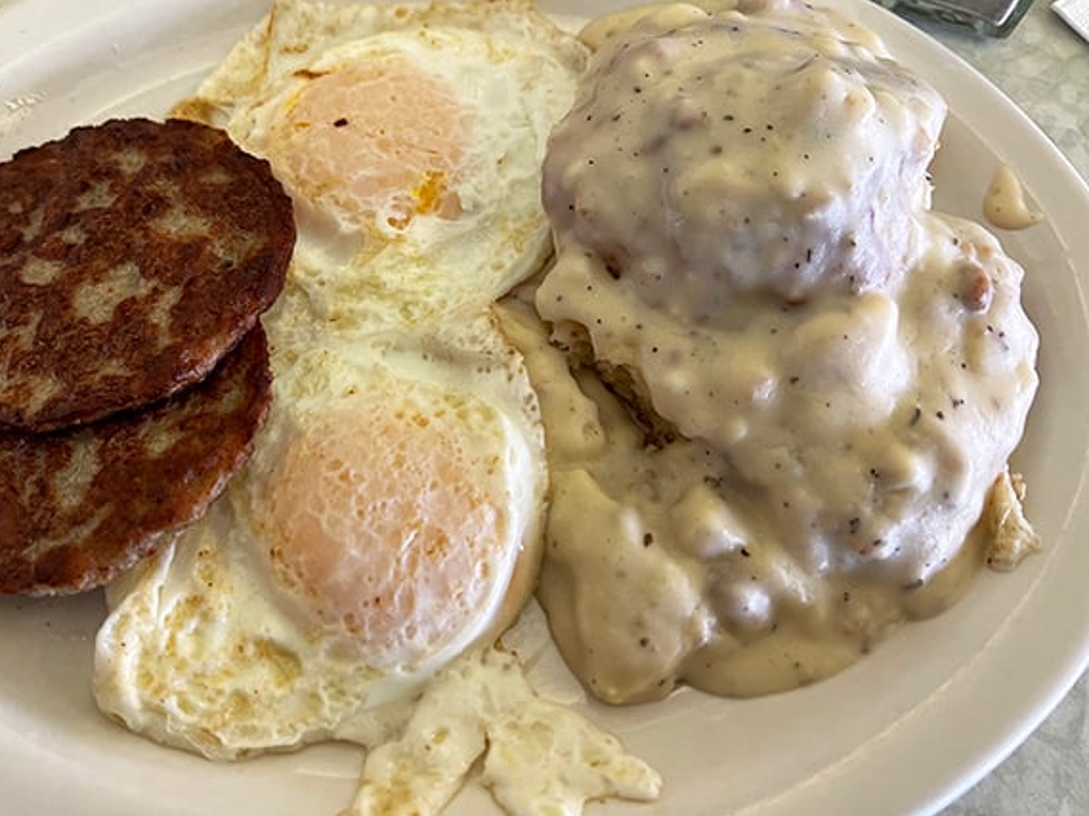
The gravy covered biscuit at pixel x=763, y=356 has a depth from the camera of 13.5 inches.
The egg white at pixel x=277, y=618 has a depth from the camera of 13.6 inches.
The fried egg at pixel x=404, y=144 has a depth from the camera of 15.5 inches.
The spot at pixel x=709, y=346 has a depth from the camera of 13.7 inches.
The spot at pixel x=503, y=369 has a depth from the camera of 14.3 inches.
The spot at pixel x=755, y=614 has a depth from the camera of 13.4 inches.
